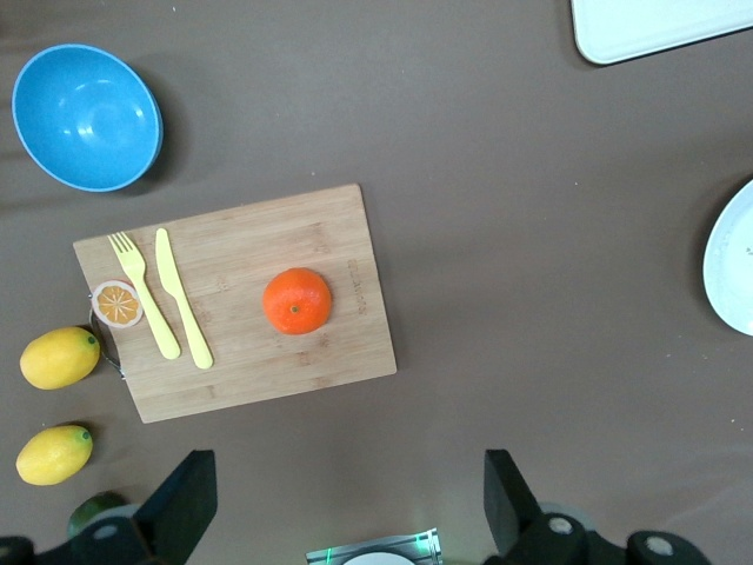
- To grasp the orange seen at (297, 300), what opening width is needed (millimetres)?
- 74 millimeters.
- Does the wooden cutting board fit in 700 millimeters of space side to side? (yes/no)
- Yes.
